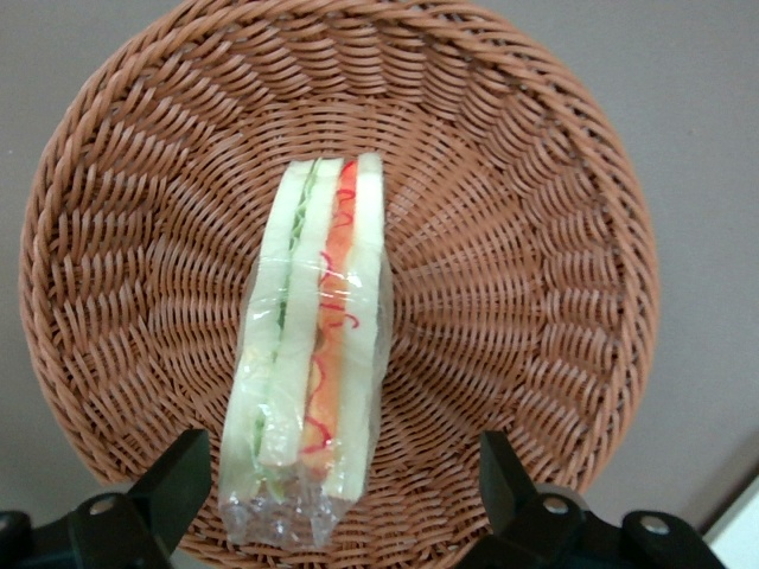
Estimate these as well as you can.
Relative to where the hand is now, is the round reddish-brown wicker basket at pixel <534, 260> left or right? right
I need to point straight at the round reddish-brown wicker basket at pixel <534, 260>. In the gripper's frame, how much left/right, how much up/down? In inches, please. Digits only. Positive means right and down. [3.7, -2.1]
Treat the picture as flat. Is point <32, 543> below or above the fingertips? below
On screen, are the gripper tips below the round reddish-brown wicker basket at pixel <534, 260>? yes
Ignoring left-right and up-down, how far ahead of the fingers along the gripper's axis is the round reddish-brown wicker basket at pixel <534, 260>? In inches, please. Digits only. 3.6
